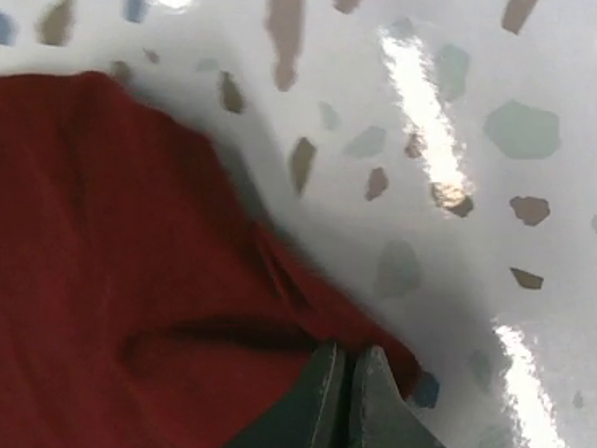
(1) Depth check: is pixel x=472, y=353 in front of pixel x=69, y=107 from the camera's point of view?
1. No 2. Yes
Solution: 2
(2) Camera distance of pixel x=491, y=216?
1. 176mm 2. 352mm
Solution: 1
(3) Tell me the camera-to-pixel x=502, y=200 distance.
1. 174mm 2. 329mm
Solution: 1
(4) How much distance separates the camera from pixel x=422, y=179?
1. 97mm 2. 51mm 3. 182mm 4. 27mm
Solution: 3
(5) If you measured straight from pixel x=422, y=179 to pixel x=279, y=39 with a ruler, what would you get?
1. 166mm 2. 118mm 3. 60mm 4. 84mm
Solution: 3
